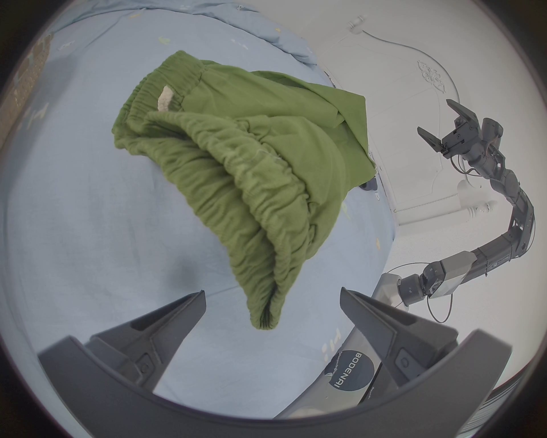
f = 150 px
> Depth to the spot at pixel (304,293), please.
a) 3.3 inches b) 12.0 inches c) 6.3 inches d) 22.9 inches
c)
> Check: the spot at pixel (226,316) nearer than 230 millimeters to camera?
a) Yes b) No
a)
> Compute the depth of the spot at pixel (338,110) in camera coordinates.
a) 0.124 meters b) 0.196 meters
b)
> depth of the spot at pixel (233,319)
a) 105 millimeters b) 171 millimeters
a)
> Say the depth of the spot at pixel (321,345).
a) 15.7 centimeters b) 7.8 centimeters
a)
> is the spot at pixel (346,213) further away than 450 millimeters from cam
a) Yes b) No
b)
